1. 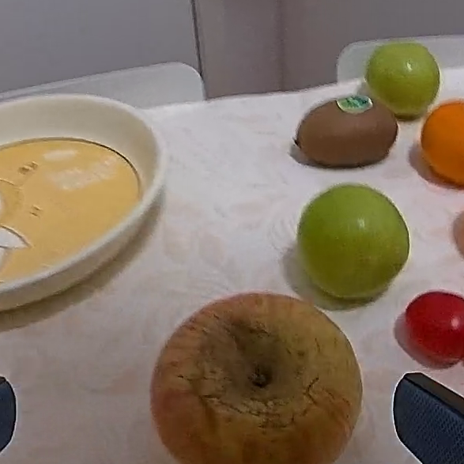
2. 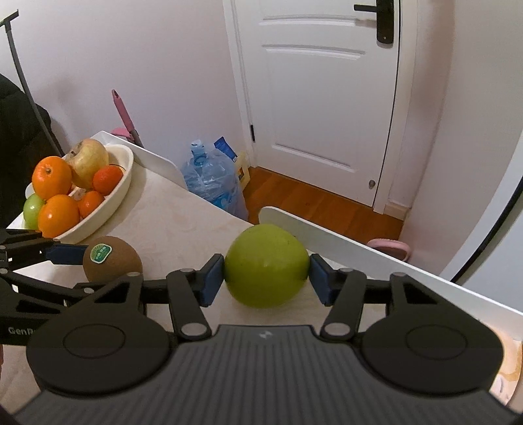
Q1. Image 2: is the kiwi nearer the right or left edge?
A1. left

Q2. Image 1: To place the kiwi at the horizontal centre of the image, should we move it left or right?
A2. left

